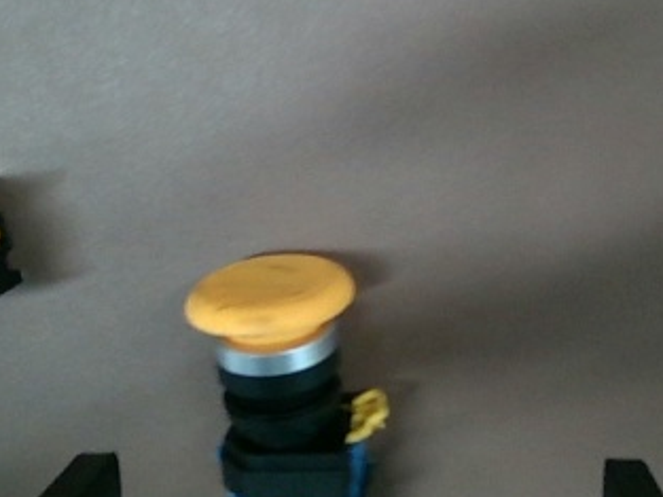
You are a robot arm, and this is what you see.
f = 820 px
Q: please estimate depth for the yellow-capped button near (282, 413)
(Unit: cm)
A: About 19.9 centimetres
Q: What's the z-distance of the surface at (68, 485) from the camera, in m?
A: About 0.145 metres
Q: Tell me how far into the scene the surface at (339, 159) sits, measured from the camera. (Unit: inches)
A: About 8.1 inches
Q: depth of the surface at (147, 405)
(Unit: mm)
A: About 235 millimetres
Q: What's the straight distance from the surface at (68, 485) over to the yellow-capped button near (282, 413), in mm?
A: About 63 millimetres
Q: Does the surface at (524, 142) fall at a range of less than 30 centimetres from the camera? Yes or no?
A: Yes
